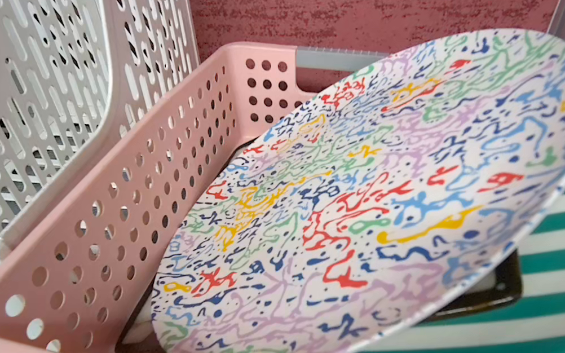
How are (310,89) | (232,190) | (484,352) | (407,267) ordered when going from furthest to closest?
(310,89) → (232,190) → (407,267) → (484,352)

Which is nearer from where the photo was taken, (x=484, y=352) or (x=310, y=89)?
(x=484, y=352)

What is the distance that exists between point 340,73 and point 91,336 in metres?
0.265

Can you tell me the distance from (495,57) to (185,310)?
22.0cm

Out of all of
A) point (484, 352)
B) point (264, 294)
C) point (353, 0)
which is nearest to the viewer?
point (484, 352)

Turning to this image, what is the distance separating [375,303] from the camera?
0.440 feet

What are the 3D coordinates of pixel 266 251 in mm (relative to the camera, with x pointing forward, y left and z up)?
(209, 8, -39)

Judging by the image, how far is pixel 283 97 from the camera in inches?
14.45

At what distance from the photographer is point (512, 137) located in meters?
0.162

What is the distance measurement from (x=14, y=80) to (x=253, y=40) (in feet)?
0.727

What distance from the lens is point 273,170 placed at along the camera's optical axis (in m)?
0.295

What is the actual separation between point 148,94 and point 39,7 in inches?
3.79

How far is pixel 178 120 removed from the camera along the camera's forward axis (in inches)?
11.34

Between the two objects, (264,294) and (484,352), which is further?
(264,294)

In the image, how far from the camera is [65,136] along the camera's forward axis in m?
0.322

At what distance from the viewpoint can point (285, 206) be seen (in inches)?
9.35

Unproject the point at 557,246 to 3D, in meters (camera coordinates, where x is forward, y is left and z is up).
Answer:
(0.140, -0.109, -0.026)

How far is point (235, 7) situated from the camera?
1.339 feet

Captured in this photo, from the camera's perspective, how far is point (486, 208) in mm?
139

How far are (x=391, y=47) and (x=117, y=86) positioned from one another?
0.292 m

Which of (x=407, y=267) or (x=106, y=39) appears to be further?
(x=106, y=39)

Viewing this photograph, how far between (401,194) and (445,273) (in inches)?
2.30

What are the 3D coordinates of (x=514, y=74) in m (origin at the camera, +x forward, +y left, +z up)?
(0.197, -0.121, 0.048)
